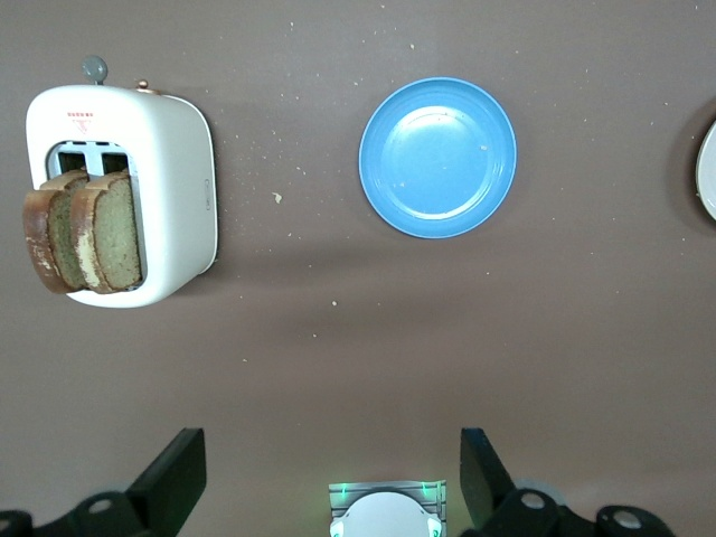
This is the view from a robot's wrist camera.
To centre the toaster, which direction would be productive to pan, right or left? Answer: left
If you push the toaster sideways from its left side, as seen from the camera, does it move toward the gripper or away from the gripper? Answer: toward the gripper
